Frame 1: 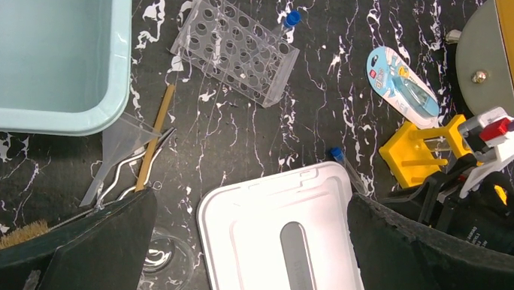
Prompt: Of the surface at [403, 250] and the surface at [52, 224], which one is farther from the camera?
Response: the surface at [52, 224]

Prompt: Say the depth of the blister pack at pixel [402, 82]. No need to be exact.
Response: about 0.50 metres

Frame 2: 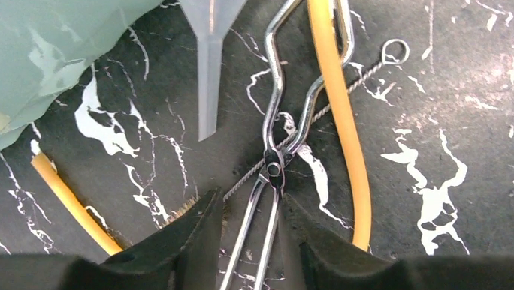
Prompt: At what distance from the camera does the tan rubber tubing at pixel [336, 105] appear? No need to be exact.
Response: about 0.13 metres

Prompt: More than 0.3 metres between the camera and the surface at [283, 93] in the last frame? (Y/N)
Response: N

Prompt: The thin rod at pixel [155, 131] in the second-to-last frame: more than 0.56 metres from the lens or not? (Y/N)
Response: N

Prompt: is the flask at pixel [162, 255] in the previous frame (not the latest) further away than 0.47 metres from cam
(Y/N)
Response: N

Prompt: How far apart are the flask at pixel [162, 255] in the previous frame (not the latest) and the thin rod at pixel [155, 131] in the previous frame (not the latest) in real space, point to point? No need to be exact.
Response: about 0.13 metres

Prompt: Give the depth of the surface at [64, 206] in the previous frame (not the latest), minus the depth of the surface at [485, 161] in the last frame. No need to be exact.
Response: 0.18 metres

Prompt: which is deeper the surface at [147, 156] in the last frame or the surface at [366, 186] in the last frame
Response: the surface at [147, 156] in the last frame

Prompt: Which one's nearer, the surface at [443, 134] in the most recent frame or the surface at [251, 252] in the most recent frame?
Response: the surface at [443, 134] in the most recent frame

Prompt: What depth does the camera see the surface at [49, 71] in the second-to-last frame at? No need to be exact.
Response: about 0.31 metres

